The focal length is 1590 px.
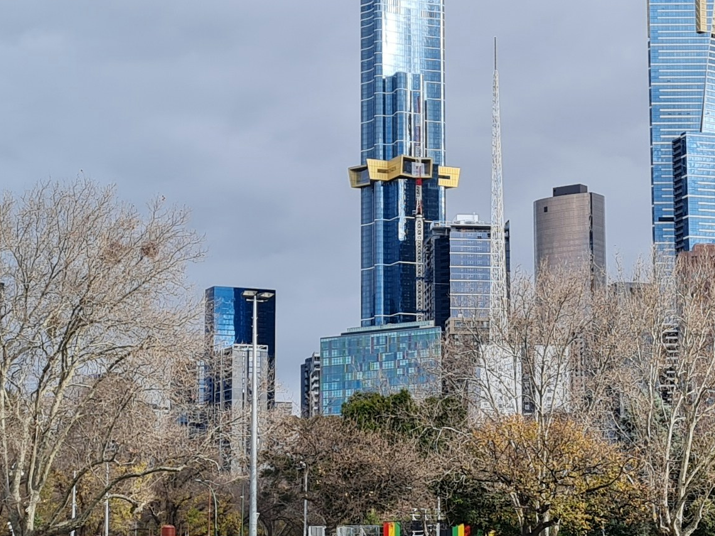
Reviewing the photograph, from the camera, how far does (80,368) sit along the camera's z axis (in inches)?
2696

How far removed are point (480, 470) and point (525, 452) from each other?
4313 mm

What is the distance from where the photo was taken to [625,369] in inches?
2872

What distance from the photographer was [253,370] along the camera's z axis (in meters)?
62.2

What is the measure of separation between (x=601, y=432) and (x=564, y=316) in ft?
19.3

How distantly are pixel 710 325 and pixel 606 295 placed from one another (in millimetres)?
6455

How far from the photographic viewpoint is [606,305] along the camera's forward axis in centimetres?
7582

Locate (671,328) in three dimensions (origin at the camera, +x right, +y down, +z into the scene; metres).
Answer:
(15.22, 2.94, 76.14)

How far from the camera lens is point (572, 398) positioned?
3120 inches

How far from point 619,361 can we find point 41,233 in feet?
88.1

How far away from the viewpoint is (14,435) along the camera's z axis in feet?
215

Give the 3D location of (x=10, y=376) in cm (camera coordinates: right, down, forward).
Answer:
(-1420, 446, 6649)

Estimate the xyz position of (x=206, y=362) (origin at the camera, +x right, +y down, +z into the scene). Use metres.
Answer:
(-6.95, 4.41, 74.83)

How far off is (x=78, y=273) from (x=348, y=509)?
18022mm

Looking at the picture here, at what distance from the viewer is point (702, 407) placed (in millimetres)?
71689

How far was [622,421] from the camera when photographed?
259ft

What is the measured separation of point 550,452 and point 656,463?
6.66m

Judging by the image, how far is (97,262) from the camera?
2563 inches
